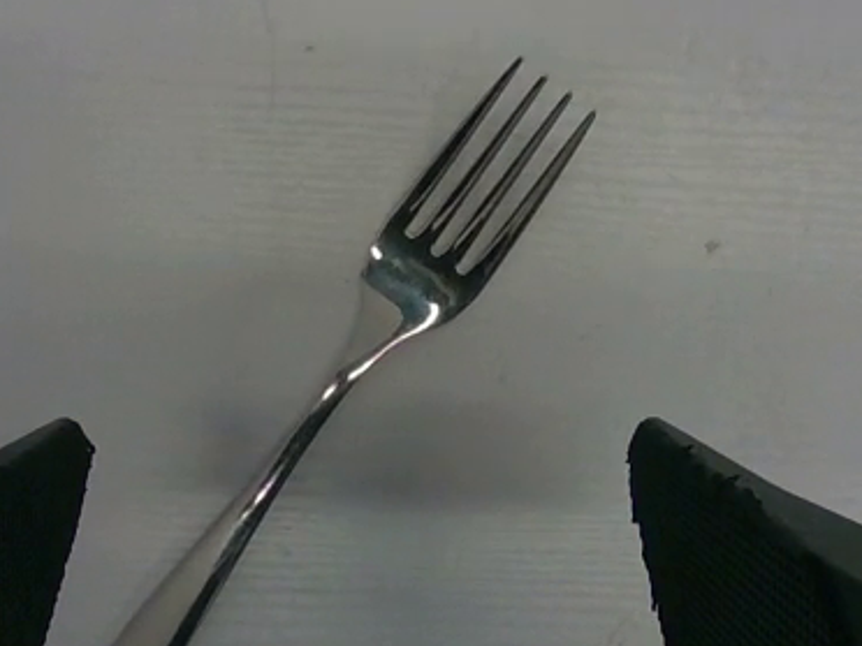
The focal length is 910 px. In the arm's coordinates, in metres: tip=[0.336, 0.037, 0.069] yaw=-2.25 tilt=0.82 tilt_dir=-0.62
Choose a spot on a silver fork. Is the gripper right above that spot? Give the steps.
Silver fork: pixel (441, 244)
Where the gripper would land: (373, 432)
Error right in the image: about 0.014 m
Error up in the image: about 0.043 m
Image right, in the arm's axes = (cos(yaw), sin(yaw)) = (cos(-2.25), sin(-2.25)) = (-0.628, -0.778)
Image up, in the arm's axes = (-sin(yaw), cos(yaw)) = (0.778, -0.628)
Move = error right * image right + error up * image up = 0.014 * (-0.628, -0.778) + 0.043 * (0.778, -0.628) = (0.025, -0.038) m
Target = tip + move = (0.336, 0.037) + (0.025, -0.038) = (0.361, -0.001) m
Distance to move = sqrt(0.025^2 + (-0.038)^2) = 0.045 m
Lined up (within 0.02 m)? 0.045 >= 0.02, so no
